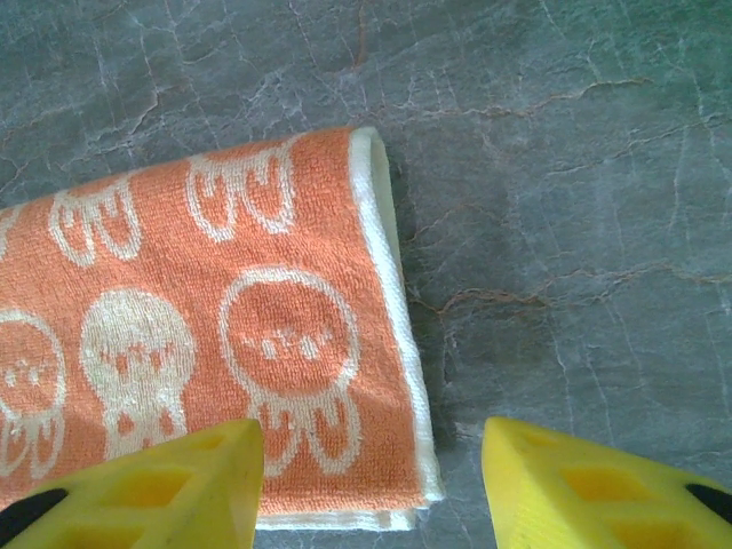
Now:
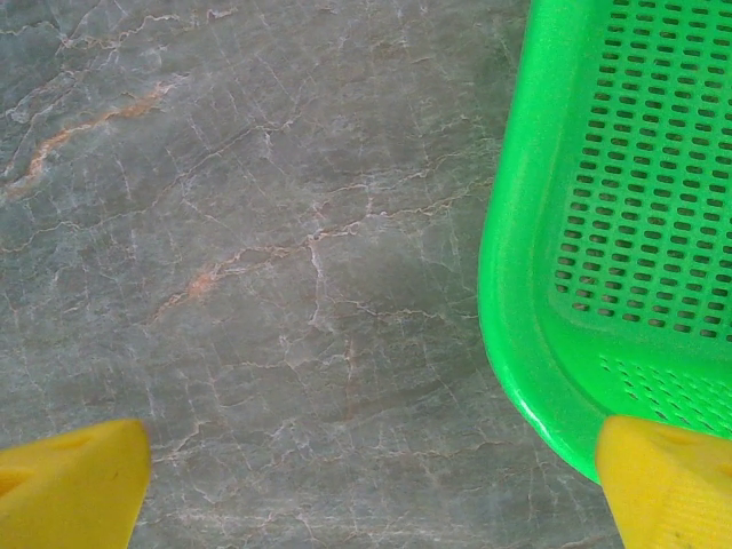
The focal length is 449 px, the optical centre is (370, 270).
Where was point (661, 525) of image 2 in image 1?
on the gripper
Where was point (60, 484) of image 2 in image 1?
on the gripper
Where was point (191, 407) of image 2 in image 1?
[148, 68]
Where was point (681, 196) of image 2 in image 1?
out of view
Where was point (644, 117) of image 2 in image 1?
out of view
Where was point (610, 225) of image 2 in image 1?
out of view
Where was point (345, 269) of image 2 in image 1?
out of view
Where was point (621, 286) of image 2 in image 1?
out of view
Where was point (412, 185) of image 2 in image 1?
out of view
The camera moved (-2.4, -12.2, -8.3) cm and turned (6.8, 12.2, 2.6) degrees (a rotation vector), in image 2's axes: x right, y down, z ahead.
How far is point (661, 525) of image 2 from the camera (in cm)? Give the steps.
Same point in image 1: it moves with the camera, so can't triangulate
Depth by eye: about 7.5 cm
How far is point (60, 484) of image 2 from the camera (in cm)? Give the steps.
Same point in image 1: it moves with the camera, so can't triangulate
Depth by eye: about 6.9 cm
